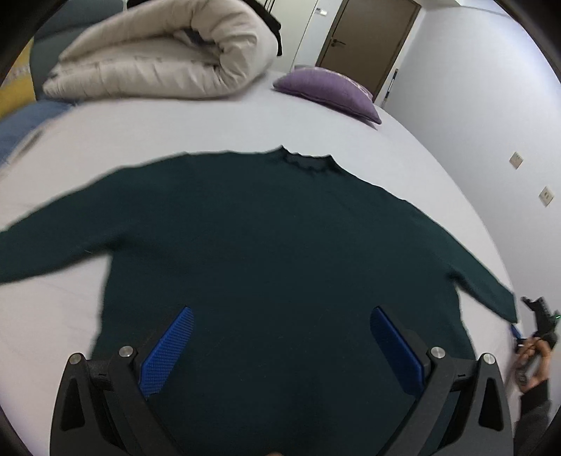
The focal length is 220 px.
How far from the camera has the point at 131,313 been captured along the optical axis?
0.148 m

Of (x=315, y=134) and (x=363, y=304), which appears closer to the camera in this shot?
(x=363, y=304)

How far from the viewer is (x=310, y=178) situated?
33.2 centimetres

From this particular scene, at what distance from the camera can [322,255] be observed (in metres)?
0.240

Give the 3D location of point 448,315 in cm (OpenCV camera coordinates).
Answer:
(24.8, 10.9, 23.2)

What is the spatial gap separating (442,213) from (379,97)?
2.536 metres

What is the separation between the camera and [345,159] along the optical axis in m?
0.427

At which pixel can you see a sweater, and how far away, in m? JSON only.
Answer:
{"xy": [266, 253], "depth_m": 0.224}

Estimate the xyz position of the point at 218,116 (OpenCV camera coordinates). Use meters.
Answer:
(-0.140, -0.286, 0.415)

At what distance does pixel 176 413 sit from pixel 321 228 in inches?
9.98

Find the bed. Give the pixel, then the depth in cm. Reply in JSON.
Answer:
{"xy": [175, 130], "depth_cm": 34.5}

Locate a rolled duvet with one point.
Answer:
(164,53)

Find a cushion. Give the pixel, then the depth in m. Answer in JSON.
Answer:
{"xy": [329, 91], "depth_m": 0.623}

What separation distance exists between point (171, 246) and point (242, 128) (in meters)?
0.313

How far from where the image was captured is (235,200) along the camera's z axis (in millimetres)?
258

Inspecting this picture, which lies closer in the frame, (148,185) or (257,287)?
(257,287)

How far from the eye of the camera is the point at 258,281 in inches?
7.97

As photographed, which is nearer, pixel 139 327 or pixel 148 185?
pixel 139 327

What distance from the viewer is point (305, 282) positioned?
0.215m

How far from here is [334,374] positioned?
0.165 meters

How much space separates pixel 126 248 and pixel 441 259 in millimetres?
461
